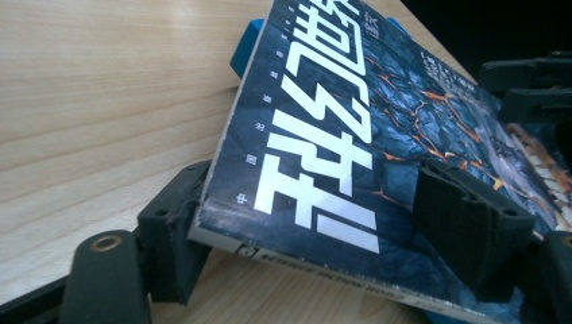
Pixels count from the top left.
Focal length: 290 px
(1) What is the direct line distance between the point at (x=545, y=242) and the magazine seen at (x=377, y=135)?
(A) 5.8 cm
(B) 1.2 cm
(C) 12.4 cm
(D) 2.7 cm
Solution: A
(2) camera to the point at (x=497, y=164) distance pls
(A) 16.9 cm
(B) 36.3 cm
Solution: A
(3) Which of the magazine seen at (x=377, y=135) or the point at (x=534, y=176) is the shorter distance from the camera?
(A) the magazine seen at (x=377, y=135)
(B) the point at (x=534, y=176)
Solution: A
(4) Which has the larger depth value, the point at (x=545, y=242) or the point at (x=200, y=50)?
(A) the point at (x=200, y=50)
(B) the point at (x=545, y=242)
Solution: A
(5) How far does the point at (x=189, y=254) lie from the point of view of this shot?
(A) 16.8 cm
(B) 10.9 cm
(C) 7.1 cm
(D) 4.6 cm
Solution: C
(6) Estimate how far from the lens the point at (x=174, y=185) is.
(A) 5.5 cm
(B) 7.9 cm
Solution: B
